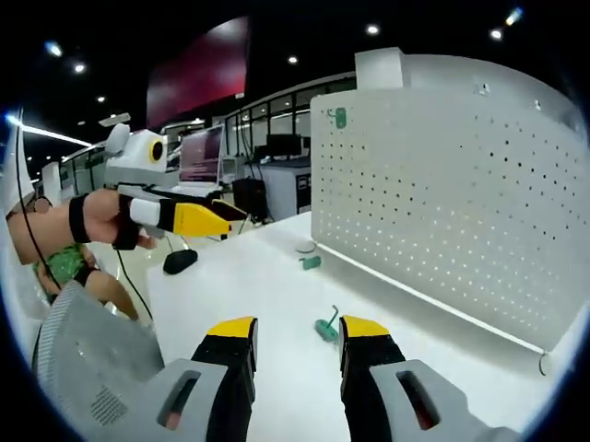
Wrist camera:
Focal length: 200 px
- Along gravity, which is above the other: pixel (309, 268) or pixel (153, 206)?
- Pixel (153, 206) is higher.
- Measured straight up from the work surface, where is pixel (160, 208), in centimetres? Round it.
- Its height is 22 centimeters.
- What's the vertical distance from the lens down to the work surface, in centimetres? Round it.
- It's 25 centimeters up.
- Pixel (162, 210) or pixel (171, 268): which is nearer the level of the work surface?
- Pixel (171, 268) is lower.
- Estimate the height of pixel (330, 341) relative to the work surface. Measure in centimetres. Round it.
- Its height is 0 centimeters.
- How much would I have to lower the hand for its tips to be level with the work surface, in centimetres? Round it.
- The drop is 15 centimeters.
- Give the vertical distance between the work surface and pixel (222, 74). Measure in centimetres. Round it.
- It's 52 centimeters up.
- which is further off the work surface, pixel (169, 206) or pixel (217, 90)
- It's pixel (217, 90).
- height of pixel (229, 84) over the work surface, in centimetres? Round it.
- It's 48 centimeters up.
